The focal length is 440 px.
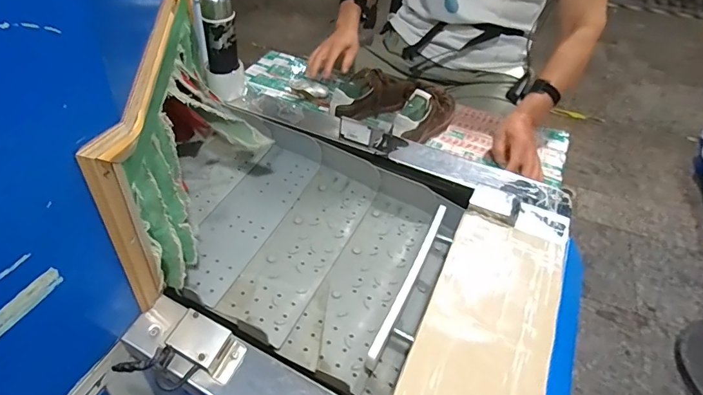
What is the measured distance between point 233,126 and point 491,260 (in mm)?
455

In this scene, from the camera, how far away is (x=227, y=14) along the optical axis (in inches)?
32.63

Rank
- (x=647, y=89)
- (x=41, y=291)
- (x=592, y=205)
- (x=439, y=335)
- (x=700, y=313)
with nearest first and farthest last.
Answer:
(x=41, y=291), (x=439, y=335), (x=700, y=313), (x=592, y=205), (x=647, y=89)

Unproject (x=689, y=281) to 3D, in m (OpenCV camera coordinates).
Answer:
(1.134, 0.280, 1.676)

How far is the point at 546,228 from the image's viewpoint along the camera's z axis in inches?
30.08

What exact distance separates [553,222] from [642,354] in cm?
95.7

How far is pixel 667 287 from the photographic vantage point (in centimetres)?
164.7

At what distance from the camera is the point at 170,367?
547 millimetres

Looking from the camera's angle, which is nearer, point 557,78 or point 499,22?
point 557,78

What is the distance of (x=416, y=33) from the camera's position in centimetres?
119.2

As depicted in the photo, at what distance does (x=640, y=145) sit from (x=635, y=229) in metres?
0.566

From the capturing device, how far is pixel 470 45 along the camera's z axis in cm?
114.8

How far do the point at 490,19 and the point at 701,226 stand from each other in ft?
4.395

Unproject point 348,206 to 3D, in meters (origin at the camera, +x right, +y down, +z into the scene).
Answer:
(-0.008, 0.015, 0.835)

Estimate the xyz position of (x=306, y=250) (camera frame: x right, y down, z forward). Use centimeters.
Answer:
(-7.9, 8.9, 74.9)

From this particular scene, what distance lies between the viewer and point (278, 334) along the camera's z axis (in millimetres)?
636

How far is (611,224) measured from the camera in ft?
6.024

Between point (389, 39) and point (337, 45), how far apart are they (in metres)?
0.245

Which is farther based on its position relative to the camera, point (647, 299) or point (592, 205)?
point (592, 205)

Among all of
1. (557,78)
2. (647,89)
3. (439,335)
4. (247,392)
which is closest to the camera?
(247,392)

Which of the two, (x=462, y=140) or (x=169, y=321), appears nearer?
(x=169, y=321)

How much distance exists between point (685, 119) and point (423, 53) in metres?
1.804

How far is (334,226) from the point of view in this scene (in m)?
0.796
